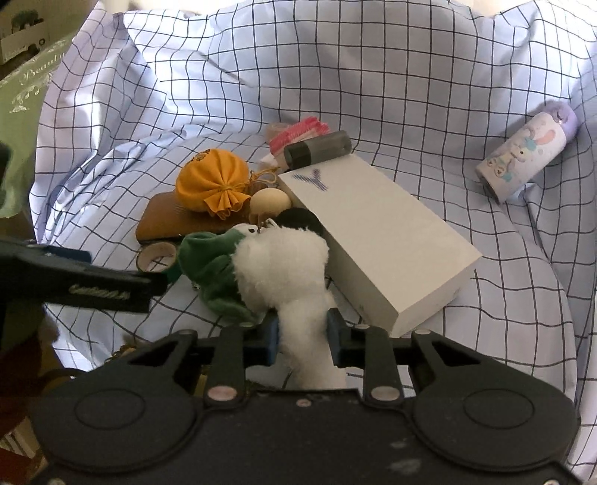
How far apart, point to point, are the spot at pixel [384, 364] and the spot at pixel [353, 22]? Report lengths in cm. My estimate is 43.0 cm.
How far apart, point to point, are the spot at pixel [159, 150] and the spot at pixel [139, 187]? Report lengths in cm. My estimate is 10.7 cm.
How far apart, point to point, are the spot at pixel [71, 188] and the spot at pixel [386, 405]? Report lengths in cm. My estimate is 47.0 cm.
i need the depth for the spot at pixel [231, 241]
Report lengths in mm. I'd say 203 mm.
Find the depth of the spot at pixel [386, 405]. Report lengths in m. Looks like 0.051 m.
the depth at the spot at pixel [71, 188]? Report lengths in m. Depth: 0.307 m.
